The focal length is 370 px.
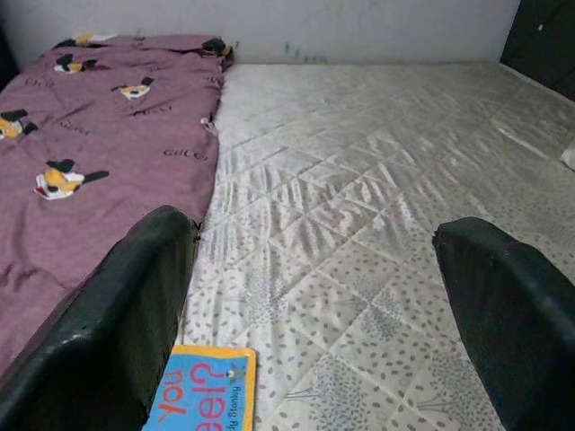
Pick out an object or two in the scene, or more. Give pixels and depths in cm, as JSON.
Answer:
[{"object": "book", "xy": [201, 399], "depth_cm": 40.2}]

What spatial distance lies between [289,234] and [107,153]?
463 millimetres

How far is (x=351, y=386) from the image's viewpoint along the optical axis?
0.424 metres

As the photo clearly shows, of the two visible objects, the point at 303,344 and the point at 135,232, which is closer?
the point at 135,232

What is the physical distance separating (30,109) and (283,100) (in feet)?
2.226

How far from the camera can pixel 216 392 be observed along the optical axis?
40.8cm

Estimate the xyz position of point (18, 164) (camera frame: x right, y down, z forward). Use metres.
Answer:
(-0.550, -0.099, 0.755)

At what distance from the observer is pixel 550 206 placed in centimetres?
71.4

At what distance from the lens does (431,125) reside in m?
0.998

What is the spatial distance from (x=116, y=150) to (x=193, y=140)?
0.168 metres

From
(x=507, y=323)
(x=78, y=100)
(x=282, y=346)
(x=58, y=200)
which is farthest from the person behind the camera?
(x=78, y=100)

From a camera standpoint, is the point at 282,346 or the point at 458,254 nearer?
the point at 458,254

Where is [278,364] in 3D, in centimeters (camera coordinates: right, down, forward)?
(-0.9, 18.4, 44.6)

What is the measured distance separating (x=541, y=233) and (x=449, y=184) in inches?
7.45

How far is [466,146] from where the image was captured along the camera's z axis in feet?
2.966

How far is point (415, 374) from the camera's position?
0.435m

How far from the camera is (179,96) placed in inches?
40.36

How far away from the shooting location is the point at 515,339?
70 millimetres
